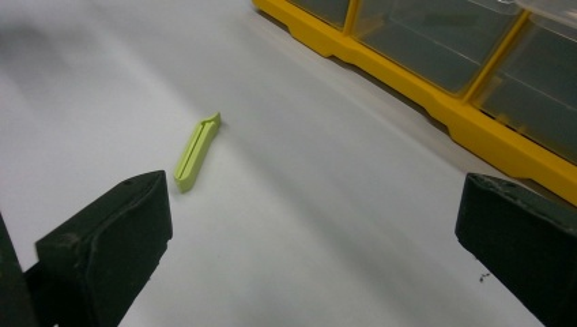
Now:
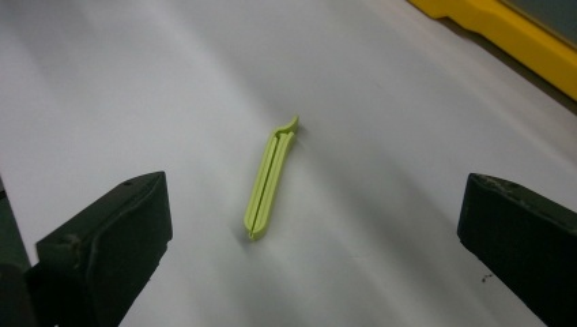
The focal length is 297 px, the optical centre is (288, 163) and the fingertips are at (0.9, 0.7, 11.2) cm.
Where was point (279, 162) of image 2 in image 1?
[202, 139]
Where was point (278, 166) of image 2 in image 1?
[201, 141]
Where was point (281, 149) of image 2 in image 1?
[204, 132]
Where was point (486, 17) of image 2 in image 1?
[353, 52]
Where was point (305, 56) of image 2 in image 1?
[229, 78]
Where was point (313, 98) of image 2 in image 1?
[233, 104]
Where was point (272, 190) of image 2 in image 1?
[196, 155]
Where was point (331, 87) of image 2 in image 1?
[247, 97]
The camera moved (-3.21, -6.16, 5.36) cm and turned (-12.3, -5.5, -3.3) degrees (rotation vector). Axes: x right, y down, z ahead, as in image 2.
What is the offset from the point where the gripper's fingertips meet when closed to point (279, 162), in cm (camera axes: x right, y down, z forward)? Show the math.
In image 1: (202, 139)
Lens distortion: small
Without the rotation = (202, 139) rotated by (12.3, 5.5, 3.3) degrees = (233, 70)
Disparity in y = 70 − 162 = -92 px
Pixels from centre = 70 − 163 = -93 px
Depth = (focal length × move down − pixels from centre × move ahead) ÷ disparity = (297 × (-6.16) − (-93) × 5.36) ÷ (-92) = (-1829.52 − (-498.48)) ÷ (-92) = -1331.04 ÷ (-92) = 14.5 cm
Right of the camera = (x − centre x) × depth ÷ focal length = (279 − 288) × 14.5 ÷ 297 = -0.4 cm
Down from the camera = (y − centre y) × depth ÷ focal length = (162 − 163) × 14.5 ÷ 297 = 0.0 cm
Offset = (right, down, depth) − fingertips = (-0.4, 0.0, 14.5) − (0.9, 0.7, 11.2) = (-1.3, -0.7, 3.3) cm
If I closed now, would that point be between the fingertips? no
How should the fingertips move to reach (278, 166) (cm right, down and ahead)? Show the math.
In image 1: (201, 141)
Lens distortion: small
Without the rotation = (201, 141) rotated by (12.3, 5.5, 3.3) degrees = (232, 72)
Disparity in y = 72 − 166 = -94 px
Pixels from centre = 72 − 163 = -91 px
Depth = (focal length × move down − pixels from centre × move ahead) ÷ disparity = (297 × (-6.16) − (-91) × 5.36) ÷ (-94) = (-1829.52 − (-487.76)) ÷ (-94) = -1341.76 ÷ (-94) = 14.3 cm
Right of the camera = (x − centre x) × depth ÷ focal length = (278 − 288) × 14.3 ÷ 297 = -0.5 cm
Down from the camera = (y − centre y) × depth ÷ focal length = (166 − 163) × 14.3 ÷ 297 = 0.1 cm
Offset = (right, down, depth) − fingertips = (-0.5, 0.1, 14.3) − (0.9, 0.7, 11.2) = (-1.4, -0.6, 3.1) cm
If I closed now, would that point be between the fingertips? no
